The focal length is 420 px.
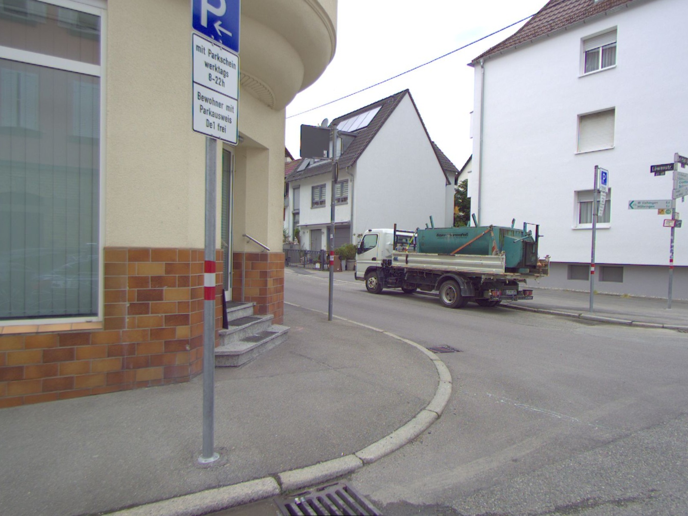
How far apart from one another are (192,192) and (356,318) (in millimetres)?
5212

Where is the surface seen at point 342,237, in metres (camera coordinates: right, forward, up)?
(-0.09, 26.66, 1.23)

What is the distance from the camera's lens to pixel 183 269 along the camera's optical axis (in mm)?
4192

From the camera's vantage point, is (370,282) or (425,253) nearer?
(425,253)

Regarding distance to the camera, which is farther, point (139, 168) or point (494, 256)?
point (494, 256)

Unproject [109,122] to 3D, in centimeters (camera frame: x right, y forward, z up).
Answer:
(-217, 388, 120)

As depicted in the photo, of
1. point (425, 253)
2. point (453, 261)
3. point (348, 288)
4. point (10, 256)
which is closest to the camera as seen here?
point (10, 256)

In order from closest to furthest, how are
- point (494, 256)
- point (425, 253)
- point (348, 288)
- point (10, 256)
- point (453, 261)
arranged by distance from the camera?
point (10, 256)
point (494, 256)
point (453, 261)
point (425, 253)
point (348, 288)

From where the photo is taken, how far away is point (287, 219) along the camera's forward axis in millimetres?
31732

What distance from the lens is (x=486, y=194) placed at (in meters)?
19.1

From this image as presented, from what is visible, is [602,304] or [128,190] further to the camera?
[602,304]

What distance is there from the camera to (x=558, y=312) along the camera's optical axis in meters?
11.0

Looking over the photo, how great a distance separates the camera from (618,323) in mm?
9563

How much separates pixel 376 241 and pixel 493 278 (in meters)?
4.29

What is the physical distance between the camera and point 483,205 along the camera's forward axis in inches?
755

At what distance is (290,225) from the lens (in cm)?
3148

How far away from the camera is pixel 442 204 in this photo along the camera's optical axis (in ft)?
99.8

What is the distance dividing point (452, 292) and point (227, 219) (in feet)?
24.5

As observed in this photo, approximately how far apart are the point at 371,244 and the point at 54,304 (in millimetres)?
11113

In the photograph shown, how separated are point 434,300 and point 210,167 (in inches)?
354

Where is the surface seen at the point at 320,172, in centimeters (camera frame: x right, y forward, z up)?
(-154, 2826, 548)

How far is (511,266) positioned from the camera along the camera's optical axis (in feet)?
37.6

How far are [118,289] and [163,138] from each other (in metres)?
1.46
